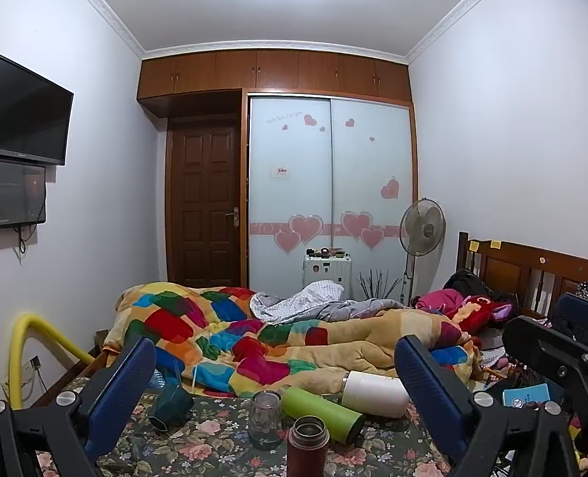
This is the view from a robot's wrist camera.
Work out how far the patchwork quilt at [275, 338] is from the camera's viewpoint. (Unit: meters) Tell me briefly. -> The camera is separated from the patchwork quilt at [275, 338] by 1.021 m.
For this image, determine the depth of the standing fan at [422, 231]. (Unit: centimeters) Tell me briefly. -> Looking through the camera, the standing fan at [422, 231] is about 196.2 cm away.
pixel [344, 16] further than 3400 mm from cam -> No.
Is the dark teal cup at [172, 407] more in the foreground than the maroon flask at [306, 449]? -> No.
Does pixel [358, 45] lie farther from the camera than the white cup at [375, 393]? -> Yes.
